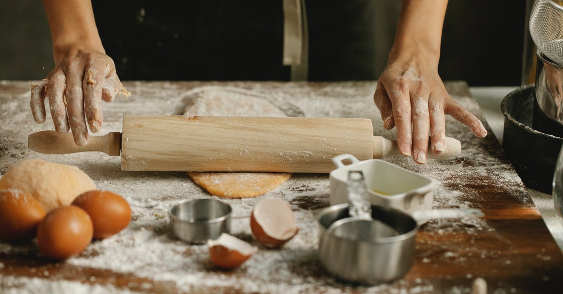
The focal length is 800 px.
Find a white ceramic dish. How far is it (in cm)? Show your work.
Position in the image: (384, 184)
Edges: (331, 173), (433, 195)
Size in the image = sqrt((433 - 331)**2 + (195 - 173)**2) = 104 px
Actual size ~ 9.5 cm
Distance from the camera = focal length * actual size / size in the image = 800 * 9.5 / 104 = 73.1 cm
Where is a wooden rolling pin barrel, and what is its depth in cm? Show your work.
Position in the image: (234, 142)
Edges: (28, 146), (460, 146)
Size in the image = 460 - 28 = 432 px
Actual size ~ 43.5 cm
Distance from the camera = focal length * actual size / size in the image = 800 * 43.5 / 432 = 80.6 cm
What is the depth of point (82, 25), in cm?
90.6
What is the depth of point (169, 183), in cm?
80.5
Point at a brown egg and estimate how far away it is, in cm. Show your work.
Position in the image: (105, 212)
Edges: (81, 193), (125, 227)
Size in the image = sqrt((125 - 81)**2 + (227 - 193)**2) = 56 px
Actual size ~ 4.6 cm
Distance from the camera = focal length * actual size / size in the image = 800 * 4.6 / 56 = 65.7 cm
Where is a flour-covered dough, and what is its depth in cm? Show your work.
Position in the image: (234, 109)
Edges: (224, 90), (245, 197)
Size in the image = sqrt((245 - 224)**2 + (197 - 90)**2) = 109 px
Actual size ~ 13.2 cm
Distance from the camera = focal length * actual size / size in the image = 800 * 13.2 / 109 = 96.9 cm
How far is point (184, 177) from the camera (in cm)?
82.0
